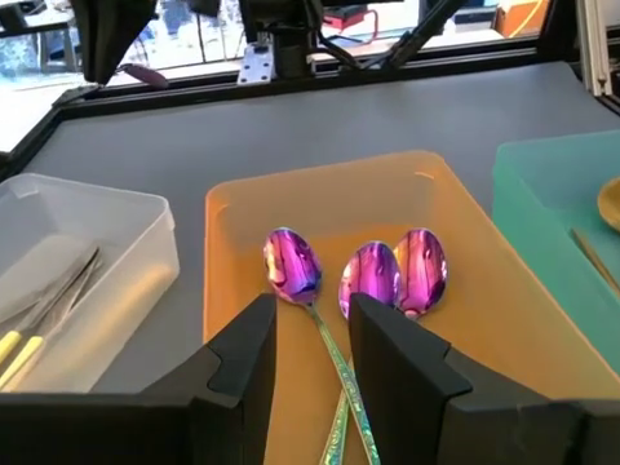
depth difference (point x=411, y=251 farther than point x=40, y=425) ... 27.4 centimetres
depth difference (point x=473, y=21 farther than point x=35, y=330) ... 282.4 centimetres
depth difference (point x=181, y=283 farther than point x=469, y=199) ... 4.6 centimetres
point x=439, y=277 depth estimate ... 29.8 centimetres
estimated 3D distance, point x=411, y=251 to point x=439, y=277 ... 2.6 centimetres
